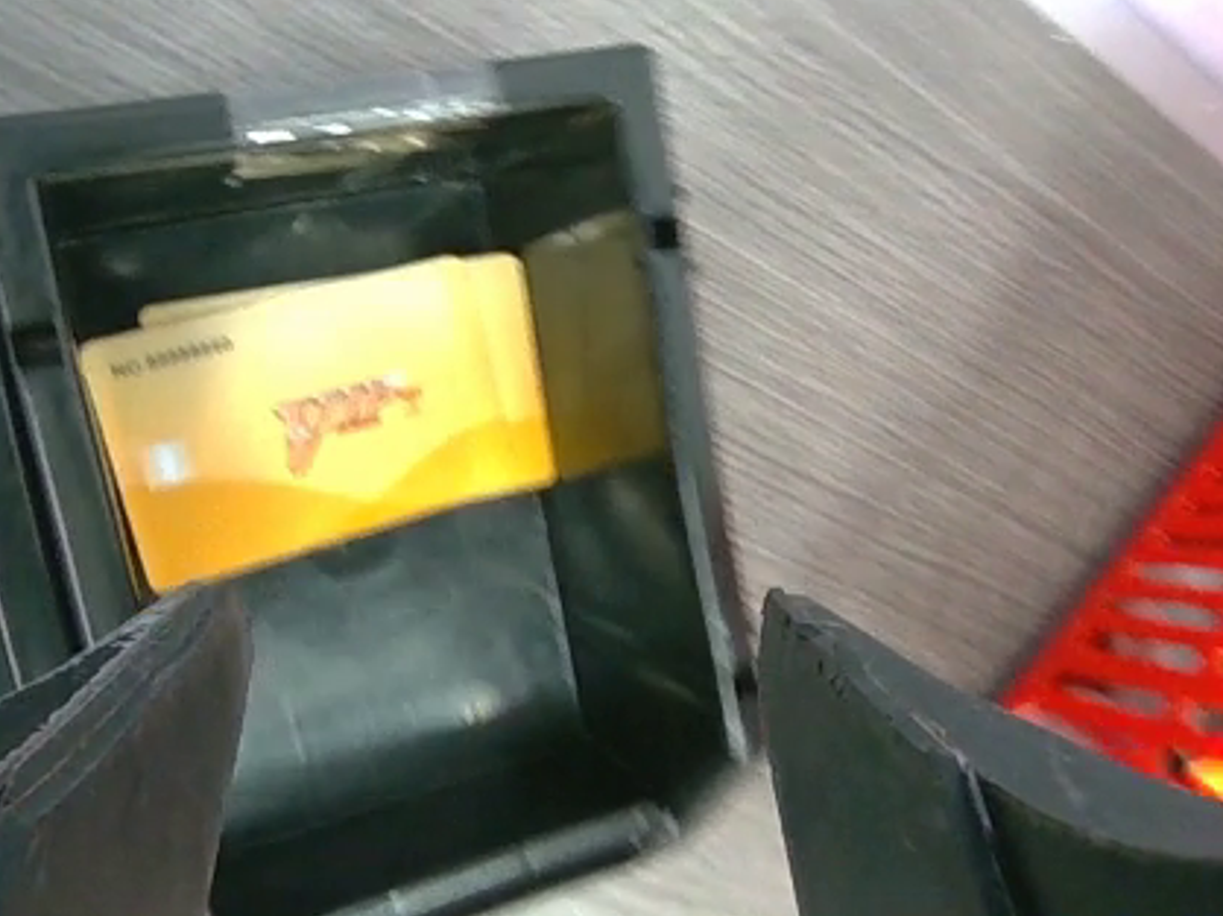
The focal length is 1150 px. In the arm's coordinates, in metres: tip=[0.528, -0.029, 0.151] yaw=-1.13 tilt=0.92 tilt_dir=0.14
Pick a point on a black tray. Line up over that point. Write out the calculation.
Black tray: pixel (501, 695)
Where the gripper would land: (323, 549)
Error right in the picture ≈ 0.048 m
Error up in the picture ≈ -0.038 m
Picture right, in the arm's axes = (cos(yaw), sin(yaw)) = (cos(-1.13), sin(-1.13)) = (0.427, -0.904)
Picture up, in the arm's axes = (-sin(yaw), cos(yaw)) = (0.904, 0.427)
Move = error right * picture right + error up * picture up = 0.048 * (0.427, -0.904) + (-0.038) * (0.904, 0.427) = (-0.014, -0.060) m
New position = tip + move = (0.528, -0.029) + (-0.014, -0.060) = (0.514, -0.089) m
Length of the move = sqrt((-0.014)^2 + (-0.060)^2) = 0.062 m
Lined up already (within 0.02 m)? 0.062 >= 0.02, so no
